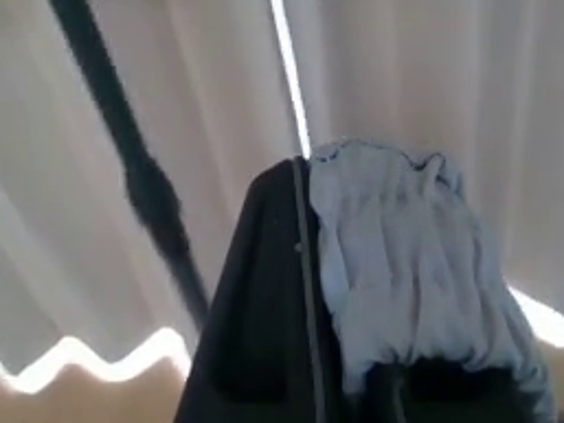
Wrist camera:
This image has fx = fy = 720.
<question>Relative to the camera, is the point at (558, 338) farther off than the point at (200, 126)?</question>
<answer>yes</answer>
<question>Can you tell me which is farther away, the point at (299, 126) or the point at (123, 268)?</question>
<answer>point at (123, 268)</answer>
<question>Which object, the point at (543, 235) or the point at (501, 3), has more distance to the camera?</question>
<answer>point at (543, 235)</answer>
<question>In this image, is the point at (36, 224) over 60 centimetres away from the camera?</question>
<answer>yes</answer>
<question>How far apart, point to point, are the point at (200, 126) and the point at (36, 224)? Give it in cm.</question>
<answer>30.0</answer>
